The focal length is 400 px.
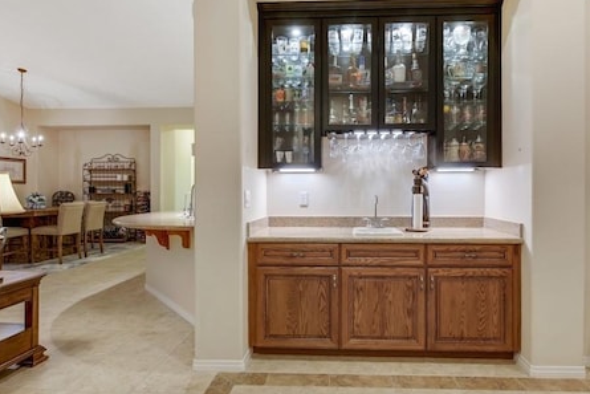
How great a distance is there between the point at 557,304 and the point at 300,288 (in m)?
1.73

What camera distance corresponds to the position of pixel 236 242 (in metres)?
2.74

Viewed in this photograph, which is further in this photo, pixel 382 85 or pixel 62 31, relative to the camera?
pixel 62 31

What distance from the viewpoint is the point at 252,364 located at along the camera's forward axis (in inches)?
113

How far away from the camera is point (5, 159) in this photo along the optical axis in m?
8.37

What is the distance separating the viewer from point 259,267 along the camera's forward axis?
113 inches

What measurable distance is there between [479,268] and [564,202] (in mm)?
701

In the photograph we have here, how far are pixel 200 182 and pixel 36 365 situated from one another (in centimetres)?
171

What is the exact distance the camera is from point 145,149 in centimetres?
945

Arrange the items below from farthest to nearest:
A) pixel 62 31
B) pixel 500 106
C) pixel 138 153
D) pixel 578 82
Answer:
pixel 138 153
pixel 62 31
pixel 500 106
pixel 578 82

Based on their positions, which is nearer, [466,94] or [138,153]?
[466,94]

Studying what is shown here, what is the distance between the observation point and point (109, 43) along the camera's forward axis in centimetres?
580

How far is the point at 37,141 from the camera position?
8.07 metres

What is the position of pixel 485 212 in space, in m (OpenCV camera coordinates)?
(1.61, 0.13, 3.22)

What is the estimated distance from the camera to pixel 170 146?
8.88m

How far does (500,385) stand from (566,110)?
1.82 m

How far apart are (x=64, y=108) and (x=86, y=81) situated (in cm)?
187

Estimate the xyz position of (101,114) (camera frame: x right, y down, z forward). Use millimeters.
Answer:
(-4003, -1721, 8644)

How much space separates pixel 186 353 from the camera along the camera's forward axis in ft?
10.1

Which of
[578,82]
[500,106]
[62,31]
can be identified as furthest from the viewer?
[62,31]

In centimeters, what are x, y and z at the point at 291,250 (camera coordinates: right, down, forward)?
(-2, 38, 286)

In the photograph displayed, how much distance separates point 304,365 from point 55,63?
248 inches

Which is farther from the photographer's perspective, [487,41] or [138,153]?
[138,153]
